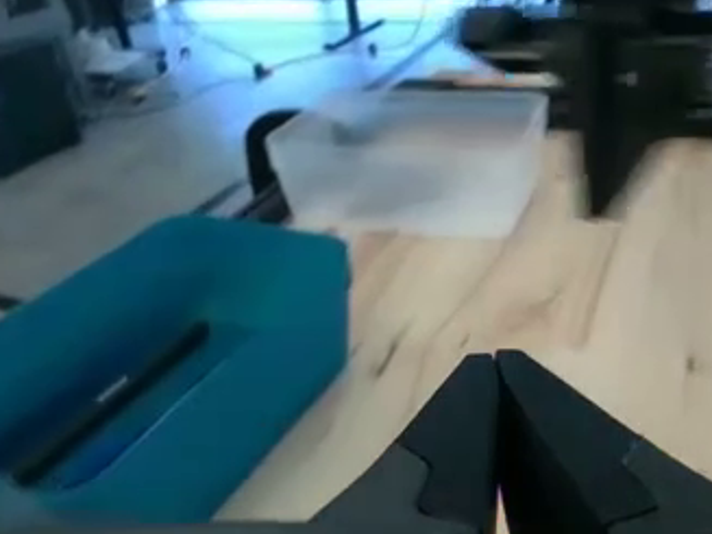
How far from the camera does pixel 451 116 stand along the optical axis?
57.4 cm

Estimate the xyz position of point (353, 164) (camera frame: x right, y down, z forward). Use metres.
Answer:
(0.000, -0.070, 0.486)

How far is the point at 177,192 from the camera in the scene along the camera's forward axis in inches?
104.32

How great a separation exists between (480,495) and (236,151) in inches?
116.41

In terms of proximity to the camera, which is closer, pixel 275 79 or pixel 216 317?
pixel 216 317

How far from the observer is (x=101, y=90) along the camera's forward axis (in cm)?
367.3

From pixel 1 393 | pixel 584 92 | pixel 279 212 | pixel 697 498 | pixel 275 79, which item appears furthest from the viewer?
pixel 275 79

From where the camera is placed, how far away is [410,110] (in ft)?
1.94

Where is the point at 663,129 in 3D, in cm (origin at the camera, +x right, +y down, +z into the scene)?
(14.2, -6.3, 31.2)

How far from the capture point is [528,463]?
0.08 meters

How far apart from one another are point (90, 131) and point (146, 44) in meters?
1.04

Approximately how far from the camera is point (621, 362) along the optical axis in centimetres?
34.9

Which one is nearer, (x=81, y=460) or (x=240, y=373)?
(x=240, y=373)

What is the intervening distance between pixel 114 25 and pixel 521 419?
14.276 ft

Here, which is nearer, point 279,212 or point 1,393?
point 1,393

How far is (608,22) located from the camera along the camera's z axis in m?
0.29

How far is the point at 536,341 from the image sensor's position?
14.69 inches

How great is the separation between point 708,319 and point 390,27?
4.09 m

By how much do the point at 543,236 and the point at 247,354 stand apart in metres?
0.25

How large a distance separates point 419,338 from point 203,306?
0.13m

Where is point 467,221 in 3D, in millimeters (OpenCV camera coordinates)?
(76, -31, 474)

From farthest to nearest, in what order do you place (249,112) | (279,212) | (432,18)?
(432,18), (249,112), (279,212)

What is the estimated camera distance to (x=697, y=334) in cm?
35.9
